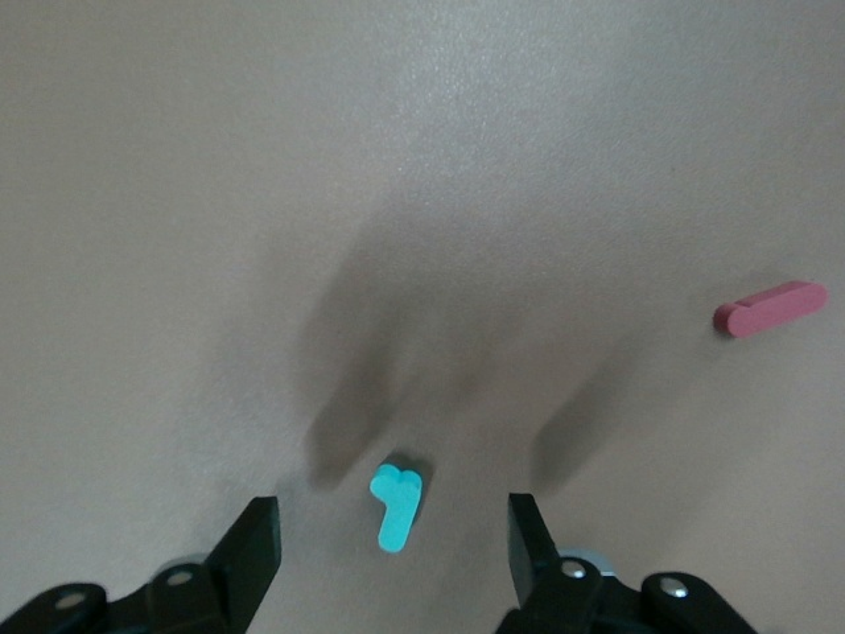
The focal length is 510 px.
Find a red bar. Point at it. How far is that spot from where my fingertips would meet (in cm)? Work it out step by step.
Where the fingertips would meet: pixel (394, 516), depth ≈ 16.4 cm
Red bar: pixel (770, 308), depth ≈ 14.7 cm
Forward = object depth − fingertip depth = 14.7 − 16.4 = -1.7 cm
Right of the fingertips ≈ 11.0 cm
Down from the fingertips ≈ -6.6 cm
Straight-line distance = √(forward² + right² + down²) = √((-1.7)² + 11.0² + (-6.6)²) = 12.9 cm
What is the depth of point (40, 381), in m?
0.17
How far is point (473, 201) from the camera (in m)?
0.15
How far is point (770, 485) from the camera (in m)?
0.16
